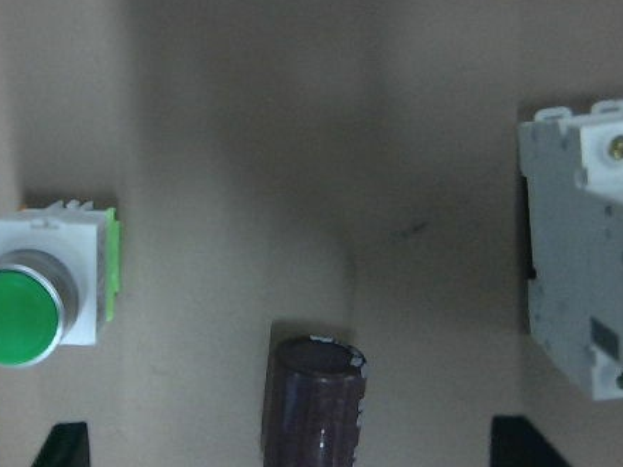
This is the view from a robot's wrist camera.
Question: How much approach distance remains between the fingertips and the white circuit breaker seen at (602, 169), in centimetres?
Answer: ~1.3 centimetres

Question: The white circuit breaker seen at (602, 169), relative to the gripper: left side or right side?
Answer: right

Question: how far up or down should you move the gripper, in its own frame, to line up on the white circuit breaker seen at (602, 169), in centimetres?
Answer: up by 6.4 centimetres

